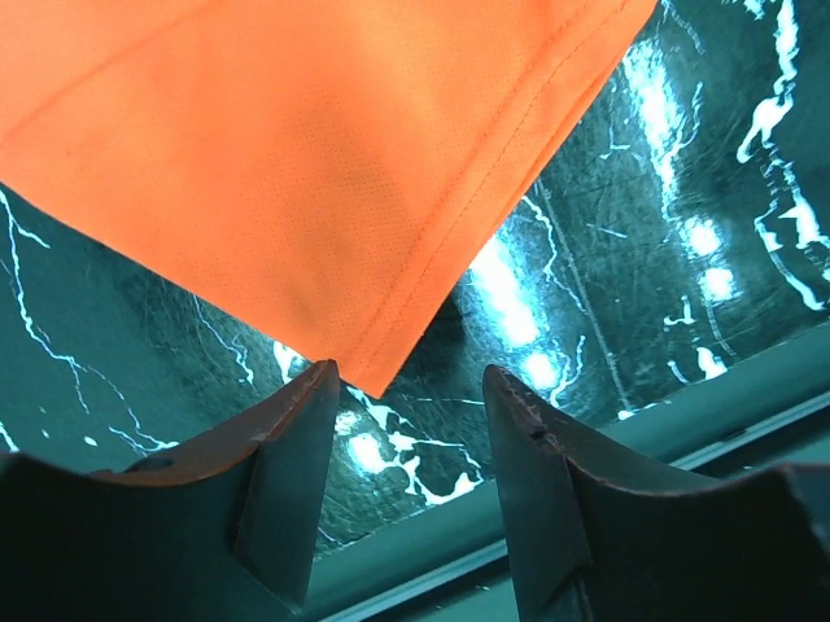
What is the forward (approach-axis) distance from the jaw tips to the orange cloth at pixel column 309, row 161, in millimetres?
53mm along the approach axis.
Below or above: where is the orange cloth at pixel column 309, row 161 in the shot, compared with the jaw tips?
In the shot, the orange cloth at pixel column 309, row 161 is above the jaw tips.
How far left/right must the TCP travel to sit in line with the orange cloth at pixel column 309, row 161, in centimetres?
I'd say 3.1cm to the left.
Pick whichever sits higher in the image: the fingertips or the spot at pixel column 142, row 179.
The spot at pixel column 142, row 179 is higher in the image.
